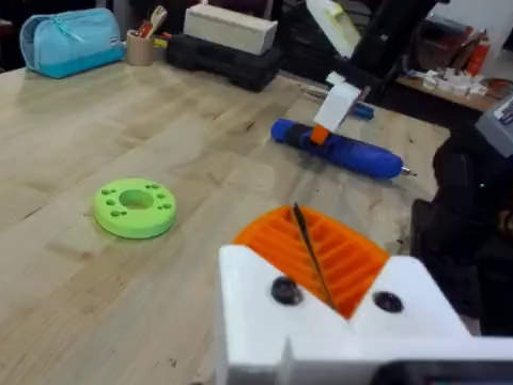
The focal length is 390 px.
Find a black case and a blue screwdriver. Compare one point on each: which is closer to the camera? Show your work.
Black case: pixel (250, 70), depth ≈ 78.0 cm
Blue screwdriver: pixel (352, 154), depth ≈ 58.4 cm
Comparison: 58.4 < 78.0
Closer: blue screwdriver
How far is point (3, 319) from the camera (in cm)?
30.3
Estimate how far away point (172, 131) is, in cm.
60.3
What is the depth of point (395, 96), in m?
1.595
